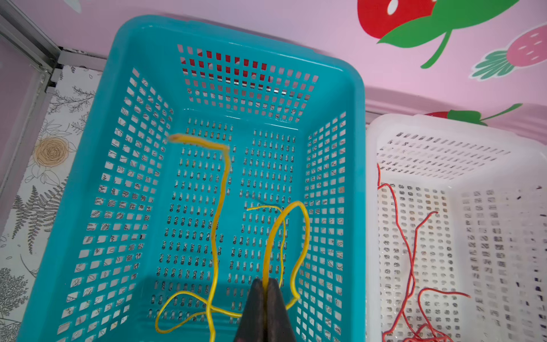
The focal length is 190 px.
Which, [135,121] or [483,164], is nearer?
[135,121]

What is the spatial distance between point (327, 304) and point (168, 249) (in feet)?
0.655

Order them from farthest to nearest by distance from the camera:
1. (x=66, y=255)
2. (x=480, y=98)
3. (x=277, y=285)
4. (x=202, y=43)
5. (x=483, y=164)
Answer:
(x=480, y=98) → (x=483, y=164) → (x=202, y=43) → (x=66, y=255) → (x=277, y=285)

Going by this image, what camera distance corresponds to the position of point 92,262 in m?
0.173

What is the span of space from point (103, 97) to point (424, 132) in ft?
1.135

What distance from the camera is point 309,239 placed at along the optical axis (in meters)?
0.223

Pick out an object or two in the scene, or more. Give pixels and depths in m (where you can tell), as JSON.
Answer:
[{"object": "teal basket", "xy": [95, 124], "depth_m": 0.168}, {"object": "yellow cable", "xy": [222, 189]}]

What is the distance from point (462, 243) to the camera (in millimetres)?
302

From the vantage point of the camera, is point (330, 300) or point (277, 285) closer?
point (277, 285)

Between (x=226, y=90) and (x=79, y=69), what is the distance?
221mm

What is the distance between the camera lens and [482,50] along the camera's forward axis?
23.8 cm

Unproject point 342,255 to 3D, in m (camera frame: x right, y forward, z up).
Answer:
(0.076, 0.190, -0.071)

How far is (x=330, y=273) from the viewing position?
0.204 meters

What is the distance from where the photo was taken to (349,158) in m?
0.203

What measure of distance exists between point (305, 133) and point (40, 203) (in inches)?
14.27

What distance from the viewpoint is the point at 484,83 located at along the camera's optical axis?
0.283 meters

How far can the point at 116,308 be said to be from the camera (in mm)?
204

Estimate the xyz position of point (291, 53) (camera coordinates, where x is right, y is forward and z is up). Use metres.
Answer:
(0.028, 0.211, 0.129)
